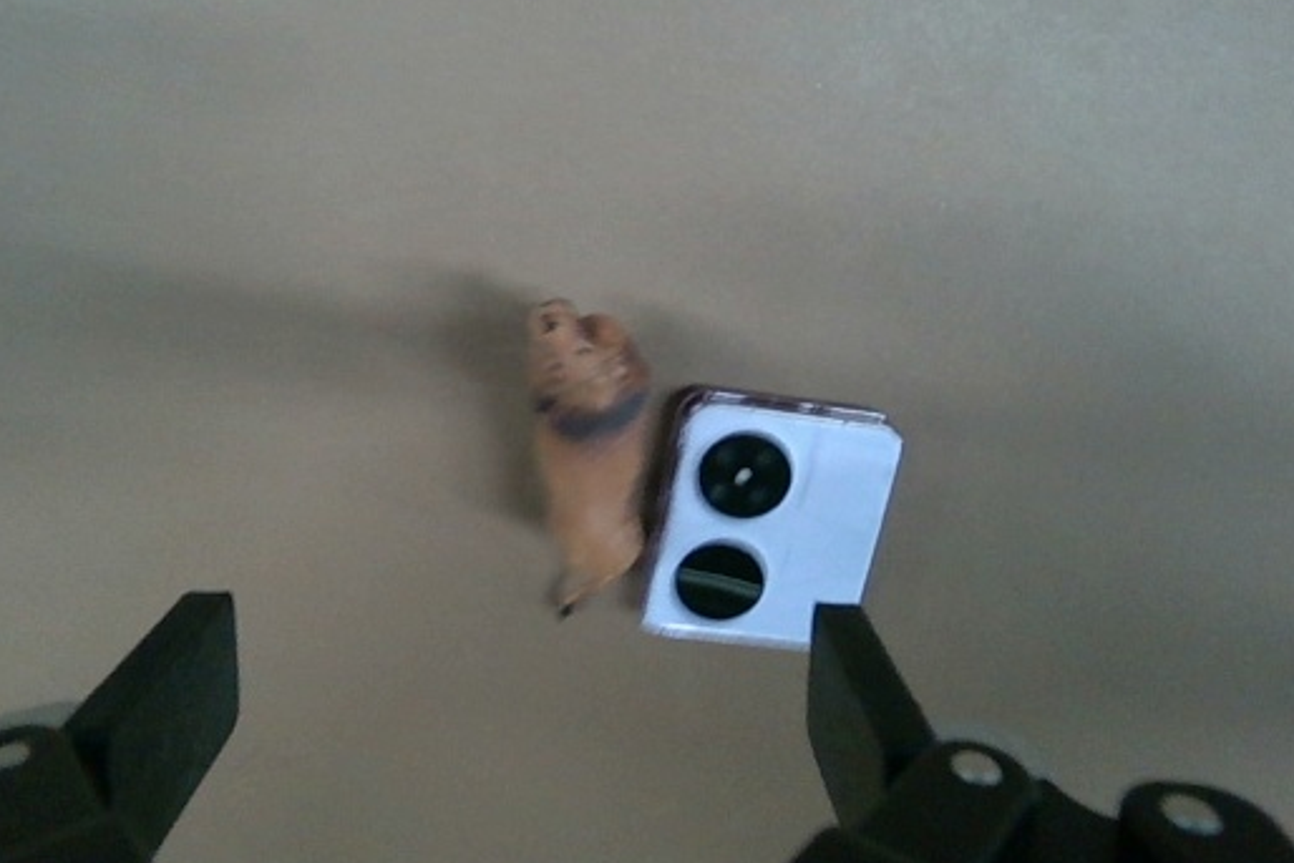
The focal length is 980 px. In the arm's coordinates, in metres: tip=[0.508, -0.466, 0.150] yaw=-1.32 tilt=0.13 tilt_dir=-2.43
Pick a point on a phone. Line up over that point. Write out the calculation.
Phone: at (771, 484)
Going straight down, the gripper lands at: (527, 386)
Offset right in the image ≈ 0.076 m
Offset up in the image ≈ -0.029 m
Image right, in the arm's axes = (cos(yaw), sin(yaw)) = (cos(-1.32), sin(-1.32)) = (0.248, -0.969)
Image up, in the arm's axes = (-sin(yaw), cos(yaw)) = (0.969, 0.248)
Move = offset right * image right + offset up * image up = 0.076 * (0.248, -0.969) + (-0.029) * (0.969, 0.248) = (-0.009, -0.081) m
Target = tip + move = (0.508, -0.466) + (-0.009, -0.081) = (0.499, -0.547) m
Distance to move = sqrt((-0.009)^2 + (-0.081)^2) = 0.081 m
Lined up already (within 0.02 m)? 0.081 >= 0.02, so no
